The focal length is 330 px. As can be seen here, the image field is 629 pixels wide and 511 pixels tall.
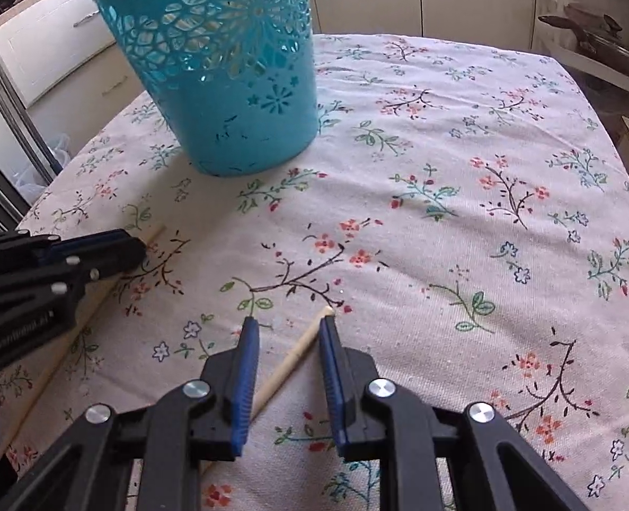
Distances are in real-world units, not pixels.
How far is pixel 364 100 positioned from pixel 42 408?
0.301m

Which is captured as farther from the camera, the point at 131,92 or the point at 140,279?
the point at 131,92

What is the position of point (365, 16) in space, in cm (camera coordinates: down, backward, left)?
(-79.3, -86.4, -18.8)

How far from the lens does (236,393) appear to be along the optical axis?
7.5 centimetres

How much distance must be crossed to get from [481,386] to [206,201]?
0.175 m

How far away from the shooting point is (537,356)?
0.106 metres

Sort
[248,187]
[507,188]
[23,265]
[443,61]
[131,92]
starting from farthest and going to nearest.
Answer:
[131,92] > [443,61] > [248,187] > [507,188] > [23,265]

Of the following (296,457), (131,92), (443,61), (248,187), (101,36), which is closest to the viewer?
(296,457)

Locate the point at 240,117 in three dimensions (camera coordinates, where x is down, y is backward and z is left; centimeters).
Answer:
(-7.5, -16.4, 4.0)

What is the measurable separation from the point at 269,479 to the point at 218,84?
177 mm

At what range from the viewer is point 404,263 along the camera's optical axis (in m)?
0.144

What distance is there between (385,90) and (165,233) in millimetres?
200

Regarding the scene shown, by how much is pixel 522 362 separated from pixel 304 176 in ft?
0.497

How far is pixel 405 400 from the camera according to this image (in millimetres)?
73

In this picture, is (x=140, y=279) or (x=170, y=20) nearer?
(x=170, y=20)

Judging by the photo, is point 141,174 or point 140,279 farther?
point 141,174

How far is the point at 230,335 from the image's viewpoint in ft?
0.441

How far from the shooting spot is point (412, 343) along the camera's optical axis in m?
0.120

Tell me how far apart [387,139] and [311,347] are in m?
0.142

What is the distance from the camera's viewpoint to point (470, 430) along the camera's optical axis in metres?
0.061

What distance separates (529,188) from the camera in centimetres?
15.7

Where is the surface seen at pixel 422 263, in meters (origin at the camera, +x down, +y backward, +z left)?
(0.004, -0.142, -0.049)

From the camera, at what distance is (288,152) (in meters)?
0.197
